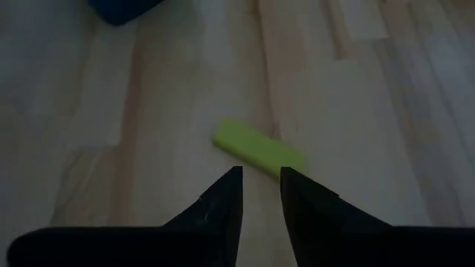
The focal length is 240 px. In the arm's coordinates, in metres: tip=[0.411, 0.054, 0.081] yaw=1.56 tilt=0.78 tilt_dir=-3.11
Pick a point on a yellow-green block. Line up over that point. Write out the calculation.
Yellow-green block: at (256, 148)
Where the gripper would land: (258, 204)
Gap right in the image: about -0.001 m
Gap up in the image: about 0.041 m
Image right, in the arm's axes = (cos(yaw), sin(yaw)) = (cos(1.56), sin(1.56)) = (0.011, 1.000)
Image up, in the arm's axes = (-sin(yaw), cos(yaw)) = (-1.000, 0.011)
Move = gap right * image right + gap up * image up = -0.001 * (0.011, 1.000) + 0.041 * (-1.000, 0.011) = (-0.041, -0.001) m
Target = tip + move = (0.411, 0.054) + (-0.041, -0.001) = (0.370, 0.053) m
Distance to move = sqrt((-0.041)^2 + (-0.001)^2) = 0.041 m
Lined up before moving (within 0.02 m)? 0.041 >= 0.02, so no
